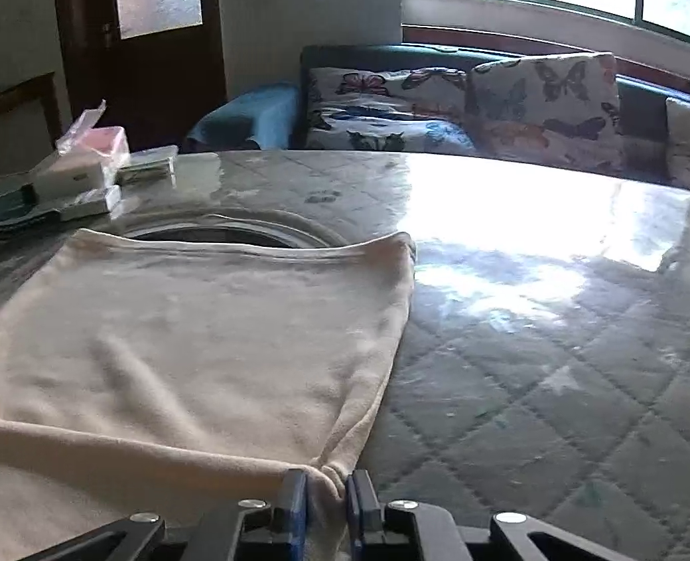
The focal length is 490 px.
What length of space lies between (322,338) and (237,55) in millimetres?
2113

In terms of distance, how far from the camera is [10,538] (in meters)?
0.14

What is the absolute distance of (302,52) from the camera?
6.574ft

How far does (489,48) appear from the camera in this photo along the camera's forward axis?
2.17 metres

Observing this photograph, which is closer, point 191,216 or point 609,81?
point 191,216

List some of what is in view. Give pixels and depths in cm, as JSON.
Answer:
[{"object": "glossy quilted tabletop", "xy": [625, 367], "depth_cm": 24.3}]

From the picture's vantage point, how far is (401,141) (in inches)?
65.37

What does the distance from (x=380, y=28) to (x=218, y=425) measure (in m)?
2.10

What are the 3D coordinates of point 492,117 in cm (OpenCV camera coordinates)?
(57.6, -65.9, 181.4)

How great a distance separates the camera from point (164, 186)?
50.6 cm

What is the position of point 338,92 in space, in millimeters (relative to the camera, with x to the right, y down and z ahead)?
(-19, -745, 1847)

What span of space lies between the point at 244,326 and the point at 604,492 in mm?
208

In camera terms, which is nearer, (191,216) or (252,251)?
(252,251)

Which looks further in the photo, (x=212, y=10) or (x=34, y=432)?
(x=212, y=10)

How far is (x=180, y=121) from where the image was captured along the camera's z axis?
236.0 centimetres

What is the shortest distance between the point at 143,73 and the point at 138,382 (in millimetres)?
2543

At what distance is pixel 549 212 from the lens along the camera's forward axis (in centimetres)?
42.9

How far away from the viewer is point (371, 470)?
0.19 meters
